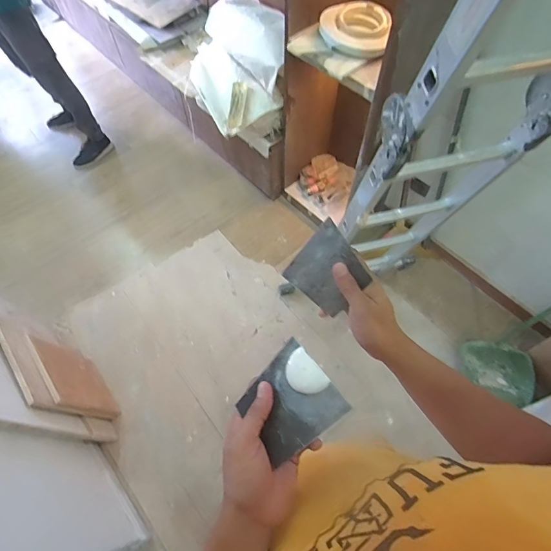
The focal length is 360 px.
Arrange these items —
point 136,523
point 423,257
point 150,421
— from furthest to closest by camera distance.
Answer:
point 423,257 → point 150,421 → point 136,523

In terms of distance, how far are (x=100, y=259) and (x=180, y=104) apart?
3.483 ft

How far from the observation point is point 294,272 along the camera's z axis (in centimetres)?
51.1

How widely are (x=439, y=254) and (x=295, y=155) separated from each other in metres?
0.860

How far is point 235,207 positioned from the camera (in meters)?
1.911

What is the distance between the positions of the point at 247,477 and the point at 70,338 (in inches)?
62.17

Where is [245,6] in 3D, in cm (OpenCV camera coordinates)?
(-14.0, -125.3, 170.1)

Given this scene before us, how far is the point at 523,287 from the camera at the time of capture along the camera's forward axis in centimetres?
152.6

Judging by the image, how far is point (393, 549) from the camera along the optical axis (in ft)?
0.849

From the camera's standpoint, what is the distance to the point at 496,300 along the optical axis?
164.7 centimetres

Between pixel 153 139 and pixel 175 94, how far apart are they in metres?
0.295

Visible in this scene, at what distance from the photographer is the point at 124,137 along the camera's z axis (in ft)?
7.849

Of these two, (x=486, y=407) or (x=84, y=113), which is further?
(x=84, y=113)

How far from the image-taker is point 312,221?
194.1cm

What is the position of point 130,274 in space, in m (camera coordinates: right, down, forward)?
(-0.716, -0.005, 1.796)

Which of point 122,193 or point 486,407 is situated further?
point 122,193

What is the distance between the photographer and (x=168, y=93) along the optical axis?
220.8cm

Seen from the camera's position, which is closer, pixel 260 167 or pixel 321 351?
pixel 321 351

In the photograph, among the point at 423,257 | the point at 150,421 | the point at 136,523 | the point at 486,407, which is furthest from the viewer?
the point at 423,257

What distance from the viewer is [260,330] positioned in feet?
5.379

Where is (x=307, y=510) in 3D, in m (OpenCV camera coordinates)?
(0.032, 0.237, 0.369)

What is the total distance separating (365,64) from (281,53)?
0.472 meters

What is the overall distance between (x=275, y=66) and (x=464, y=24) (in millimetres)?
1227
